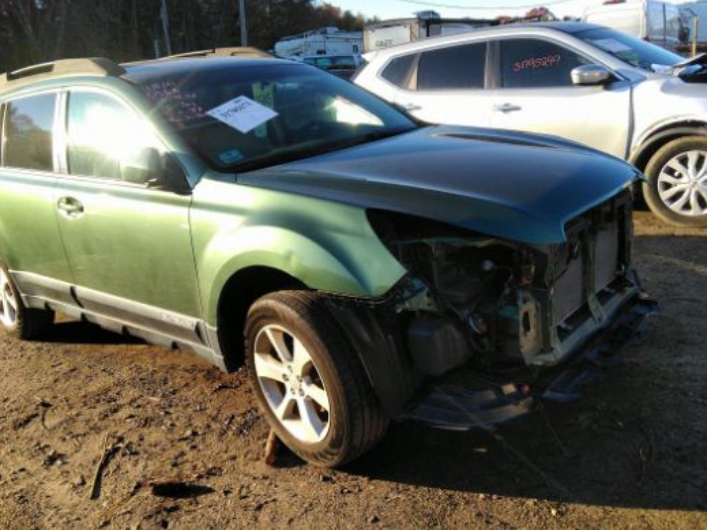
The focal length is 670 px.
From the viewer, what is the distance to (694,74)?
20.0 feet

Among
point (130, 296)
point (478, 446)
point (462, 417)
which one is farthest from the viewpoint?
point (130, 296)

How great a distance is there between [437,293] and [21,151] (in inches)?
123

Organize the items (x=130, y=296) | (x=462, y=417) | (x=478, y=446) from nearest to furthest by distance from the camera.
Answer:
(x=462, y=417) → (x=478, y=446) → (x=130, y=296)

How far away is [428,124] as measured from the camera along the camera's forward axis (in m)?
4.33

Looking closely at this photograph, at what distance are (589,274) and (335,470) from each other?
144 centimetres

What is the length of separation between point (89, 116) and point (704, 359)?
12.0ft

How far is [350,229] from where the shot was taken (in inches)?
106

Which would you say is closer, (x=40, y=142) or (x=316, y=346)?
(x=316, y=346)

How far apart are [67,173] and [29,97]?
802 mm

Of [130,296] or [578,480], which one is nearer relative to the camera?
[578,480]

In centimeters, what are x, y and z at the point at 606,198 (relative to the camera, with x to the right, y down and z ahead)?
(110, -29, 298)

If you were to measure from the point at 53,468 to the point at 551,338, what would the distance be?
2460 millimetres

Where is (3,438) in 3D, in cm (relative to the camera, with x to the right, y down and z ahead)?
(-192, 95, 362)

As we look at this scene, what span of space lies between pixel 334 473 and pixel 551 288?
49.5 inches

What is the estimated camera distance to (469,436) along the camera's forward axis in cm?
321

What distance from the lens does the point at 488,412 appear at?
2.56m

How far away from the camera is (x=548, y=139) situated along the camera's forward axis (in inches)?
148

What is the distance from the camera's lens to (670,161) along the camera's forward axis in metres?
5.93

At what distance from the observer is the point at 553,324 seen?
2.70 m

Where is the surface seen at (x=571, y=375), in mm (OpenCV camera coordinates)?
(887, 450, 2770)

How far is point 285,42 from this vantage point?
1477 inches
